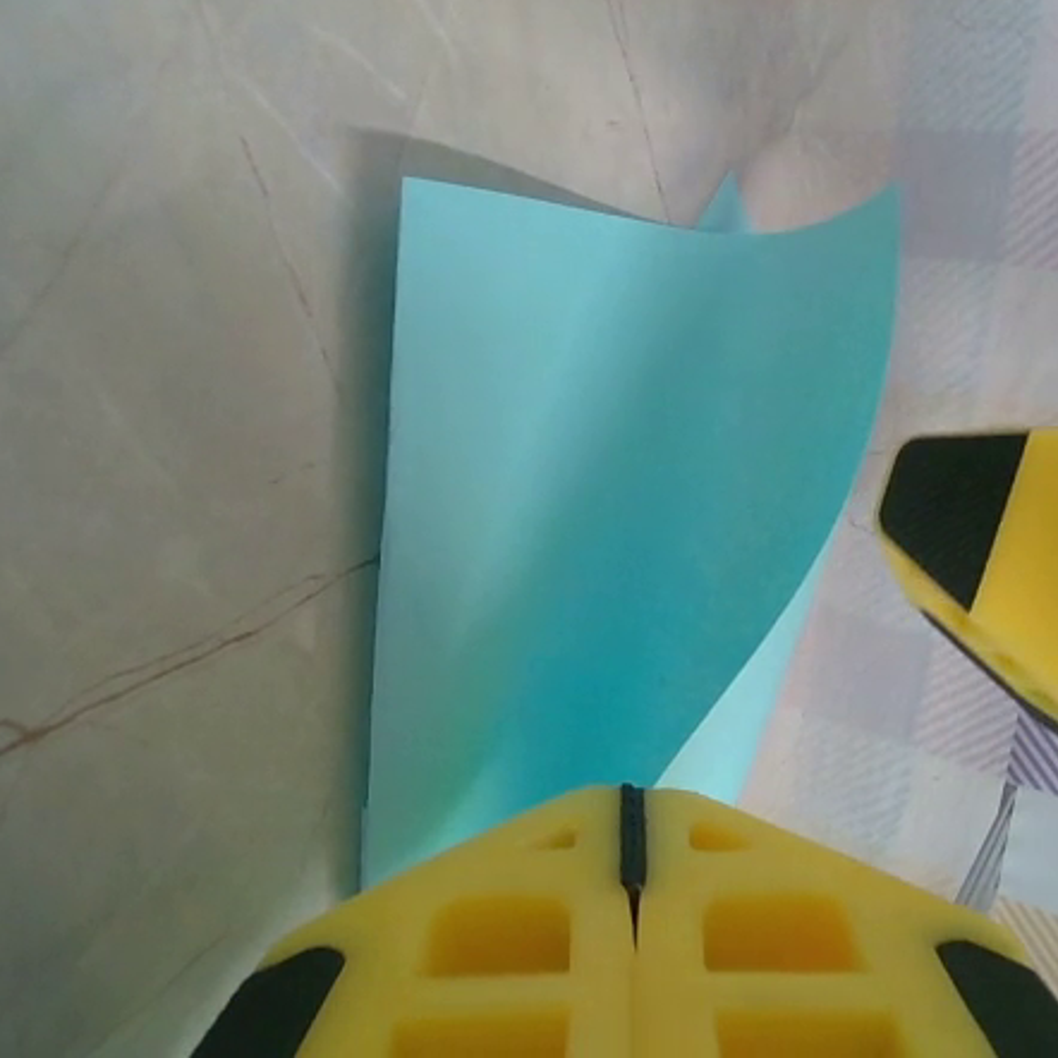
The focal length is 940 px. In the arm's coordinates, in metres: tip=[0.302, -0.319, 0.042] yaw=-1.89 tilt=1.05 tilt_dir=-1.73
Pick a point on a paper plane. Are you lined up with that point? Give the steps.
Paper plane: pixel (594, 508)
Spot straight below the gripper: (469, 779)
Error right in the picture: about 0.021 m
Error up in the picture: about 0.025 m
Picture right, in the arm's axes = (cos(yaw), sin(yaw)) = (cos(-1.89), sin(-1.89)) = (-0.314, -0.949)
Picture up, in the arm's axes = (-sin(yaw), cos(yaw)) = (0.949, -0.314)
Move = error right * picture right + error up * picture up = 0.021 * (-0.314, -0.949) + 0.025 * (0.949, -0.314) = (0.017, -0.028) m
Target = tip + move = (0.302, -0.319) + (0.017, -0.028) = (0.319, -0.347) m
Length of the move = sqrt(0.017^2 + (-0.028)^2) = 0.033 m
Lined up (within 0.02 m)? 0.033 >= 0.02, so no
